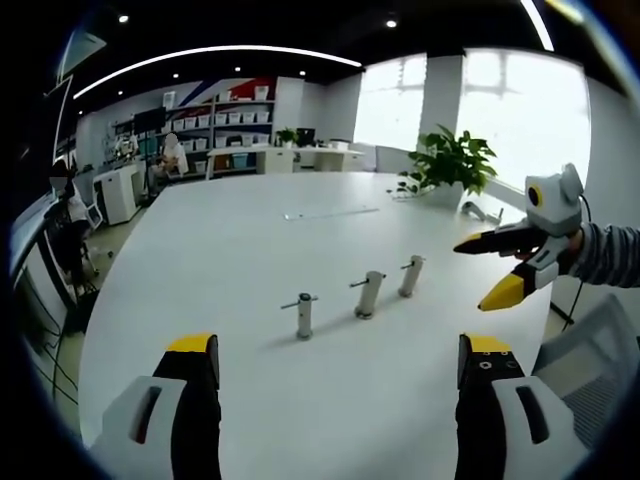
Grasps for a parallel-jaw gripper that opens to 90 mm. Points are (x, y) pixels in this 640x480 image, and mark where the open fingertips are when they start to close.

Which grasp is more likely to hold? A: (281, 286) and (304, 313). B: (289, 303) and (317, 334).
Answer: B

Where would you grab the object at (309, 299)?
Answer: [[296, 307], [313, 327]]

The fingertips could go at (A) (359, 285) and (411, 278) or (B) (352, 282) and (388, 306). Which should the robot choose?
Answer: B

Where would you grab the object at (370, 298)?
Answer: [[340, 301], [384, 288]]

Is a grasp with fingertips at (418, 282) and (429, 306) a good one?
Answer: No

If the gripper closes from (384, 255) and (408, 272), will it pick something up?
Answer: No

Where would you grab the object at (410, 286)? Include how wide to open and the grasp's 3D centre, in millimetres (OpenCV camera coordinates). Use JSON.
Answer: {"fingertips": [[400, 265], [426, 284]], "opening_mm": 54, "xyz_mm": [118, 44, 299]}

